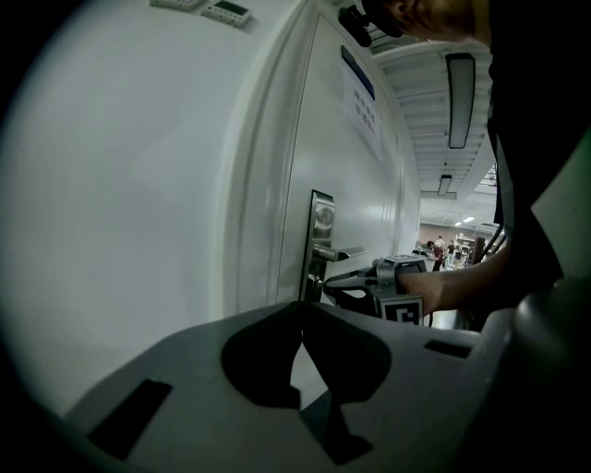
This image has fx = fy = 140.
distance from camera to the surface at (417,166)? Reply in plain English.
The surface at (417,166) appears at a camera distance of 213.1 cm.
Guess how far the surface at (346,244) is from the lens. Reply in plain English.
The surface at (346,244) sits 40.1 cm from the camera.
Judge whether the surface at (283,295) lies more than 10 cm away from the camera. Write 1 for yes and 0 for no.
1
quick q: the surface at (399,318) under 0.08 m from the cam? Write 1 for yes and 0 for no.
0
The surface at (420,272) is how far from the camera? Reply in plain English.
The camera is separated from the surface at (420,272) by 17.7 cm.
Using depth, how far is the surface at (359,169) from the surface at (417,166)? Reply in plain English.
A straight line from the surface at (359,169) to the surface at (417,166) would be 307.3 cm long.
